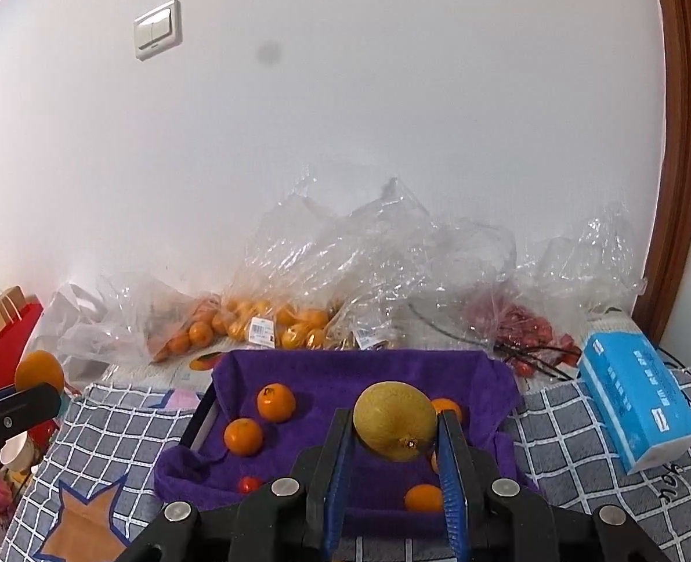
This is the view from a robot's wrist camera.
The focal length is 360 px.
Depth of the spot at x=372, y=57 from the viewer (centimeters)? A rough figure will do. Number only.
41
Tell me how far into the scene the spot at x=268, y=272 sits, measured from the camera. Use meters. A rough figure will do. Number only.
0.49
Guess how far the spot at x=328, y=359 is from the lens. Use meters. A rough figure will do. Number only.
0.42
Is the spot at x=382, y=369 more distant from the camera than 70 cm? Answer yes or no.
no
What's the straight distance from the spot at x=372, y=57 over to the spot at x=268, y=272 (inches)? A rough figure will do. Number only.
13
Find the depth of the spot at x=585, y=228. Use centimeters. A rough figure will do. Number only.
39
